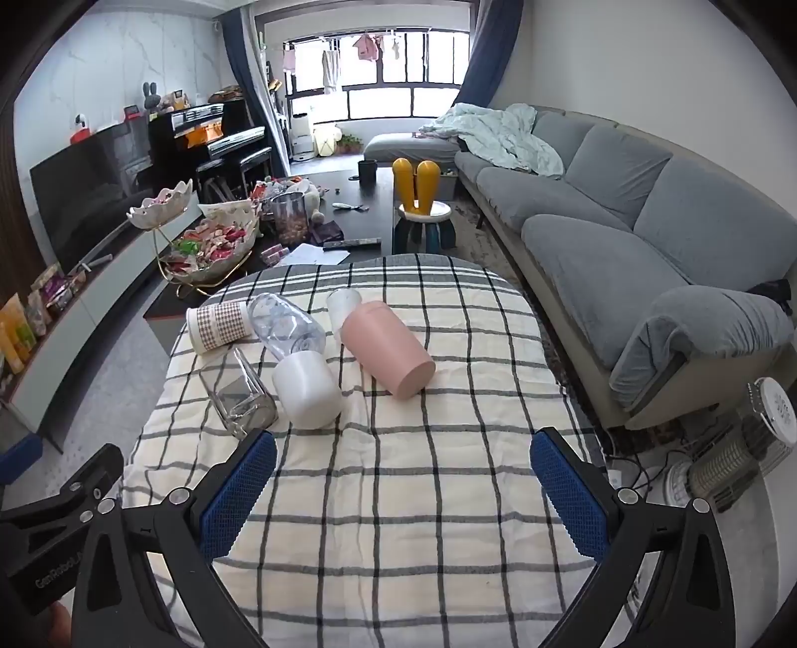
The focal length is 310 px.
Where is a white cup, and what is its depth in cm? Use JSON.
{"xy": [307, 394], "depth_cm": 30.2}
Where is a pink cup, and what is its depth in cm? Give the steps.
Pixel: (389, 354)
Endpoints: (352, 311), (422, 388)
Span in pixels = √((422 - 352)² + (388 - 311)²) = 104 px
Real span ≈ 12.4 cm
Distance from the camera = focal length × real span / span in pixels = 310 × 12.4 / 104 = 37.0 cm
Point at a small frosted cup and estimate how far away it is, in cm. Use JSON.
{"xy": [342, 304], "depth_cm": 41.9}
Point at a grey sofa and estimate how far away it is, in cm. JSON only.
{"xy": [623, 240], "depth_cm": 93.2}
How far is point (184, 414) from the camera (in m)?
0.332
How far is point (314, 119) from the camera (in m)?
3.684
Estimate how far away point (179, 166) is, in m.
1.635
